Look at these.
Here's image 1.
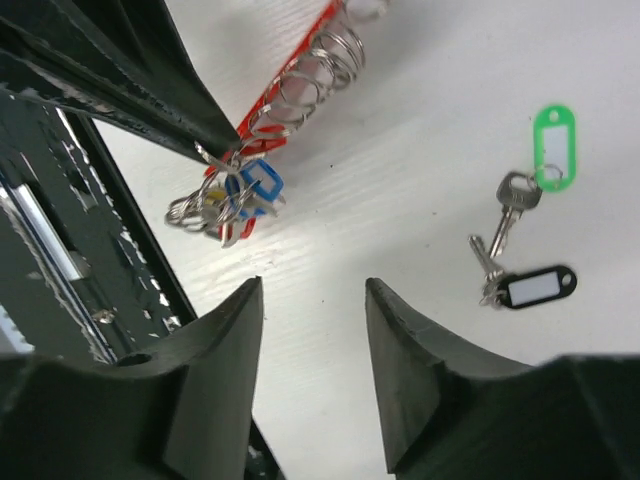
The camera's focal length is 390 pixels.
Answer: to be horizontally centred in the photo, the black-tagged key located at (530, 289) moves left.
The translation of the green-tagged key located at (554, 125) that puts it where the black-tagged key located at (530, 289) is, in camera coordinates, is 0.1 cm to the left, 9.5 cm down and 2.3 cm forward.
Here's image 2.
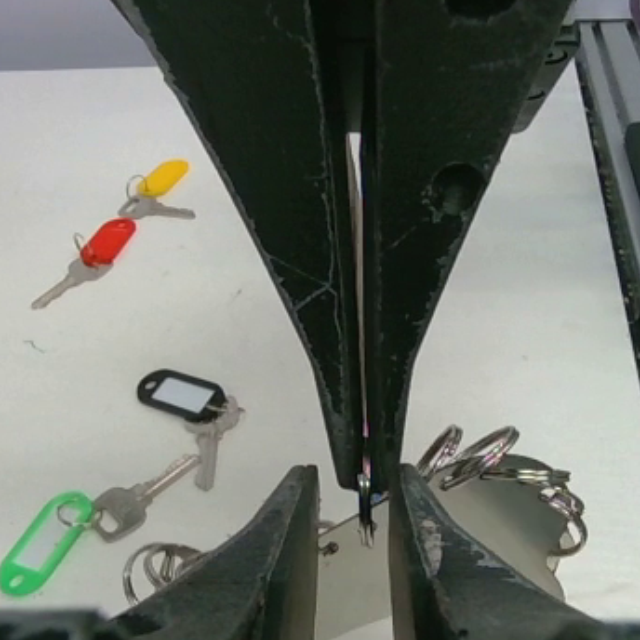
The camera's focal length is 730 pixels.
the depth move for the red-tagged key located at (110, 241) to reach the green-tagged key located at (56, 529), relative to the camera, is closer
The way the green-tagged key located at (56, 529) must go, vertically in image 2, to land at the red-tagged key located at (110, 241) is up.
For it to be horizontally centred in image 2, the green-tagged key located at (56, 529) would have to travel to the right.
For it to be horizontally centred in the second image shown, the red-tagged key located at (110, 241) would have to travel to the right.
